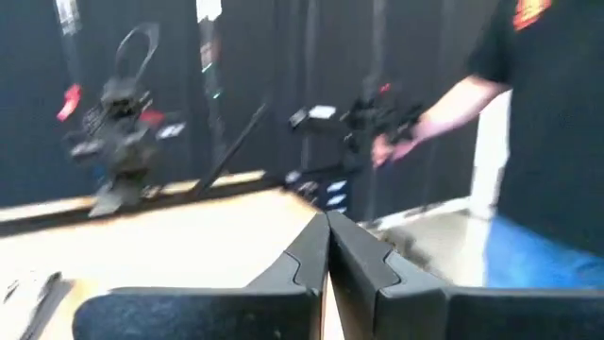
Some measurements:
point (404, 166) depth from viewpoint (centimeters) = 207.9
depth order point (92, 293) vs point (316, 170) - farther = point (316, 170)
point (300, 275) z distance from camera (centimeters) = 6.2
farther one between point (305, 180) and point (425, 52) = point (425, 52)
